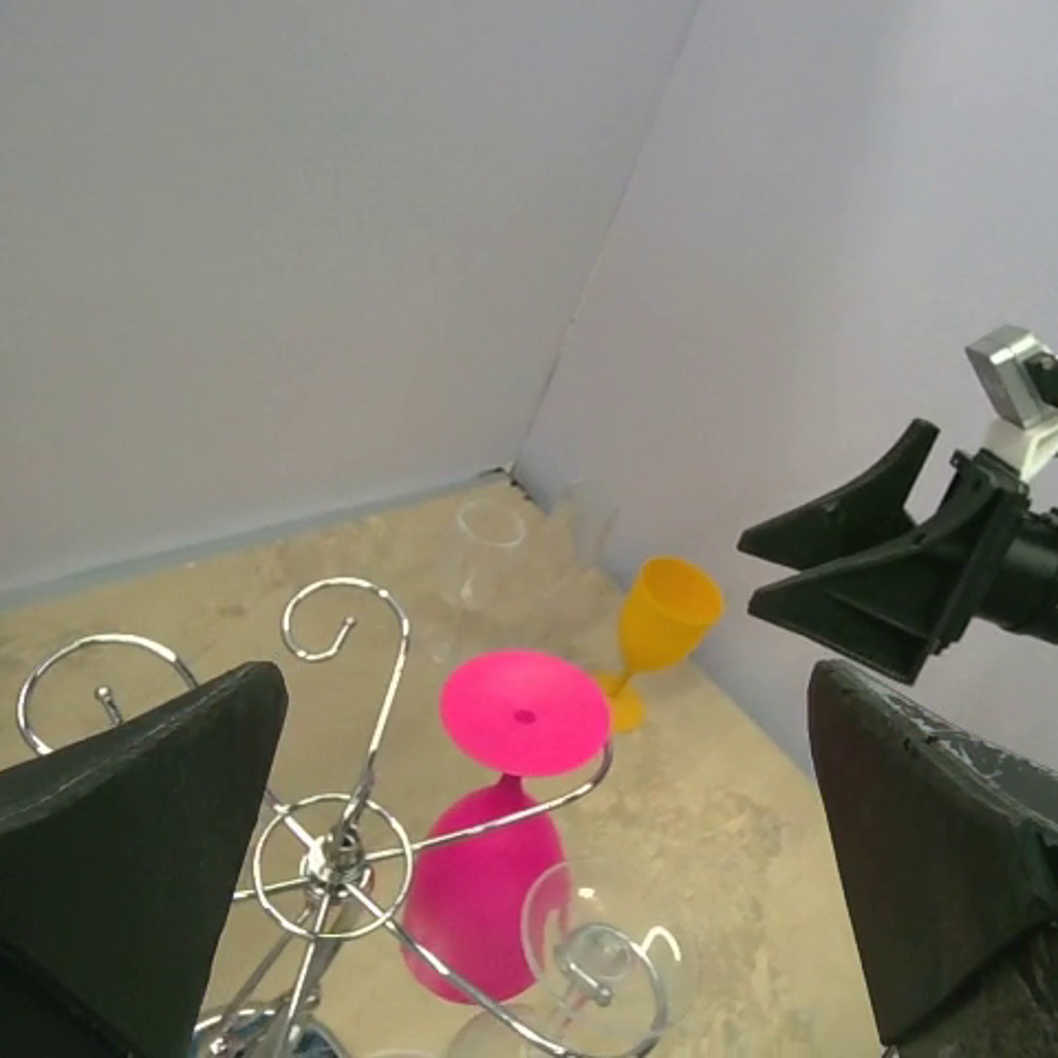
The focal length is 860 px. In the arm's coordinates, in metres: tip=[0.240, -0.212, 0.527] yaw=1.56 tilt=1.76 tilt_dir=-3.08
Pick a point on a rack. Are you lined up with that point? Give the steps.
Rack: at (342, 913)
Going straight down, the gripper lands: below the picture
Error right in the picture ≈ -0.013 m
Error up in the picture ≈ 0.063 m
Picture right, in the arm's axes = (cos(yaw), sin(yaw)) = (cos(1.56), sin(1.56)) = (0.011, 1.000)
Picture up, in the arm's axes = (-sin(yaw), cos(yaw)) = (-1.000, 0.011)
Move = error right × picture right + error up × picture up = -0.013 × (0.011, 1.000) + 0.063 × (-1.000, 0.011) = (-0.063, -0.012) m
Goal = tip + move = (0.240, -0.212) + (-0.063, -0.012) = (0.177, -0.224) m
Distance to move = √((-0.063)² + (-0.012)²) = 0.064 m
Lined up (within 0.02 m)? 0.064 ≥ 0.02, so no
